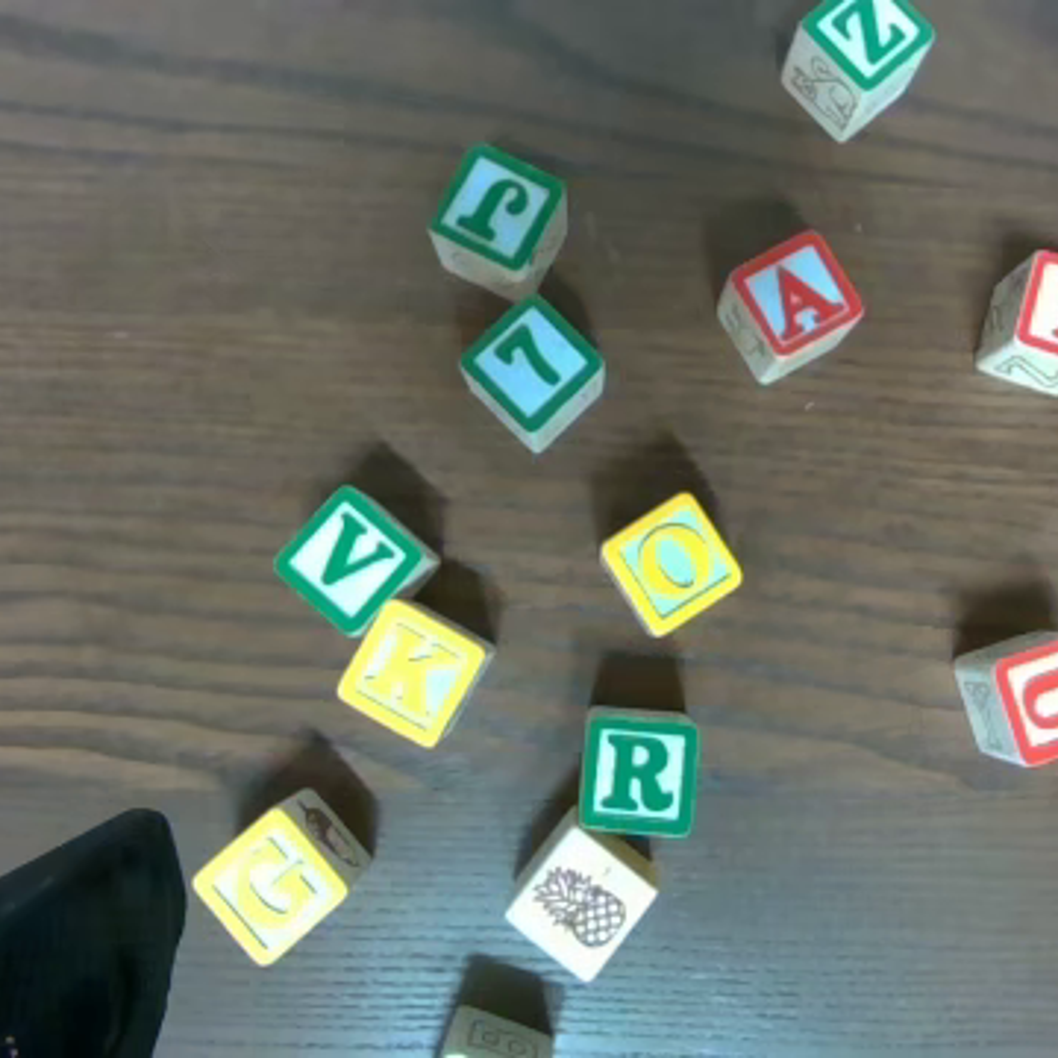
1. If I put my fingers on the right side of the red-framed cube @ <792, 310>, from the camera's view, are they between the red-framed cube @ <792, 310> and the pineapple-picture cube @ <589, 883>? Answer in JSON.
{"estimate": "no"}
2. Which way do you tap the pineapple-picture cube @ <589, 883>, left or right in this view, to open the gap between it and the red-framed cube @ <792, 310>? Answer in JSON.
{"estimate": "left"}
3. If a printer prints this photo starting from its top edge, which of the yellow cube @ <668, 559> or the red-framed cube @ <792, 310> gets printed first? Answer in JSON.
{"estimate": "the red-framed cube"}
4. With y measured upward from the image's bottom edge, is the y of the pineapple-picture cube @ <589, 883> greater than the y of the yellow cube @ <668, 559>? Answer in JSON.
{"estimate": "no"}
